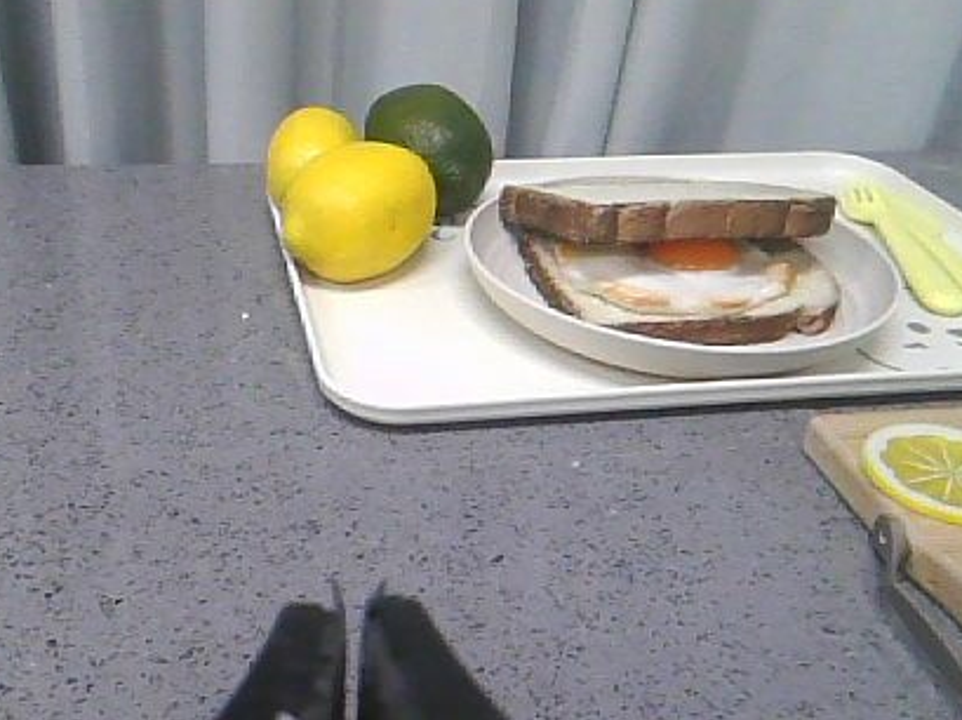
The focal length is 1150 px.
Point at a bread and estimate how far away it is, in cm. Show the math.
Position in the image: (593, 210)
Endpoints: (499, 210), (833, 210)
Apparent span = 833 - 499 = 334 px
Physical span ~ 15.3 cm
Distance from the camera = focal length * physical span / apparent span = 1150 * 15.3 / 334 = 52.7 cm
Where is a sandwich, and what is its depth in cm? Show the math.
Position in the image: (678, 260)
Endpoints: (523, 262), (819, 262)
Apparent span = 819 - 523 = 296 px
Physical span ~ 14.0 cm
Distance from the camera = focal length * physical span / apparent span = 1150 * 14.0 / 296 = 54.4 cm
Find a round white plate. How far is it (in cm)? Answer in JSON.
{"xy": [866, 276], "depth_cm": 55.0}
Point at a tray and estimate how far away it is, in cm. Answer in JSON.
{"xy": [410, 347], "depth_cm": 51.5}
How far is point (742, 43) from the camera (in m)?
0.764
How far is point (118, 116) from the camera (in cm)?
71.3
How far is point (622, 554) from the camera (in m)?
0.397
